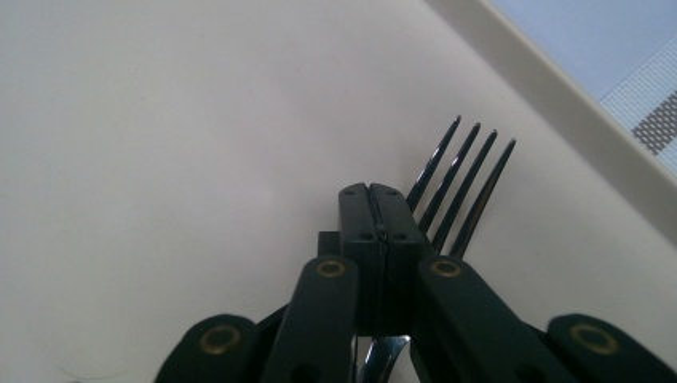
Is the dark fork at <459, 192> at less than 10 inches from the camera?
yes

What distance is the surface at <610, 72> from the camera at? Round it.
5 inches

What's the depth to the surface at <104, 236>? Round it.
5 inches

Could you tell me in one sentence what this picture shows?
A black gripper is positioned over a shiny metal fork lying on a pale, tray-like surface.

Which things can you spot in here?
Fork, black gripper, off-white tray-like surface, blue patterned surface

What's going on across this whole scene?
A black mechanical gripper with its jaws together reaches in from the bottom of the view, partly covering a metal fork. The fork rests on a plain off-white surface with a raised rim. Beyond the rim, in the upper right corner, there is a light blue patterned surface with a grey woven-looking patch.

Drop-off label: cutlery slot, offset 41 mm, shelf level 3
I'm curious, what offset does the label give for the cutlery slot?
The label gives an offset of 41 mm.

quick check: the surface at <615, 161> or the surface at <292, 32> closer to cam?
the surface at <615, 161>

